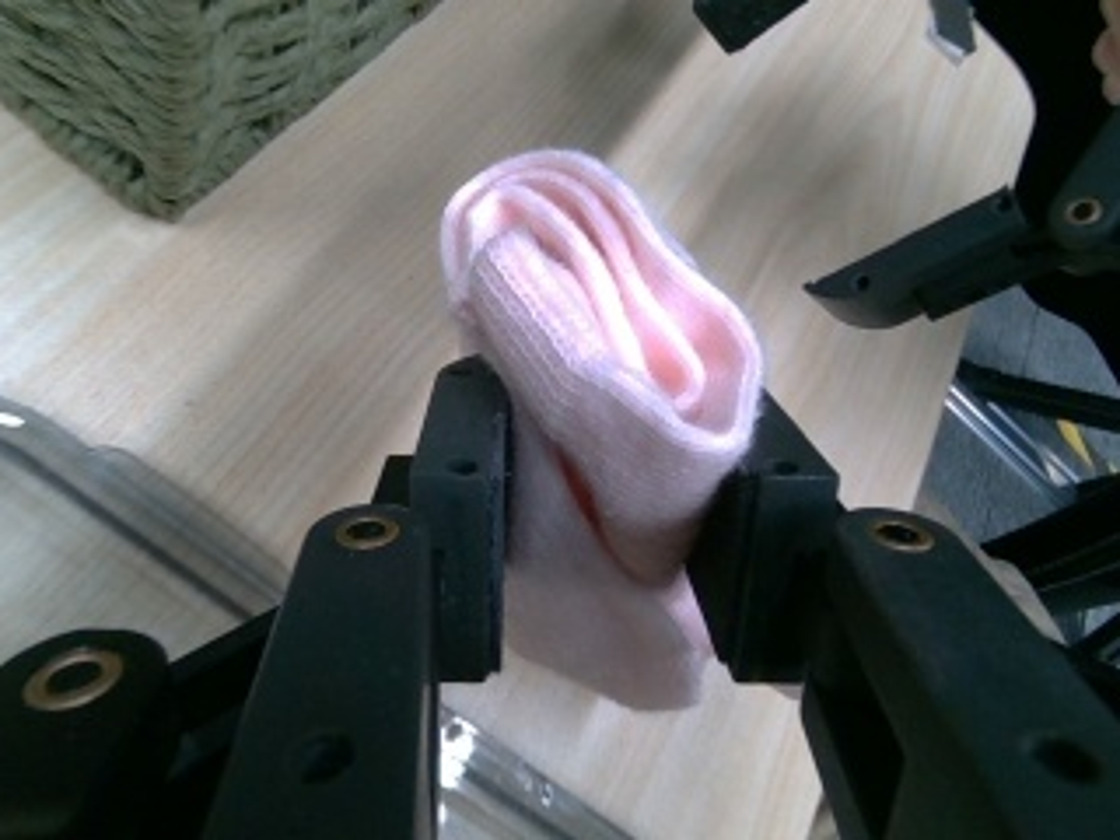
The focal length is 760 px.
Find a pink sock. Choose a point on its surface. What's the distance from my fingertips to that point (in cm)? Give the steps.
Where the fingertips would meet: at (606, 433), depth ≈ 11.2 cm
Pink sock: at (614, 341), depth ≈ 8.9 cm
Ahead = object depth - fingertip depth = 8.9 - 11.2 = -2.3 cm
Right of the fingertips ≈ -0.1 cm
Down from the fingertips ≈ -1.1 cm
Total distance = √(ahead² + right² + down²) = √((-2.3)² + (-0.1)² + (-1.1)²) = 2.6 cm
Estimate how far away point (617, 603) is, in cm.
9.8
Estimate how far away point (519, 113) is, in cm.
20.2
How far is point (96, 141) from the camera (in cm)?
14.2
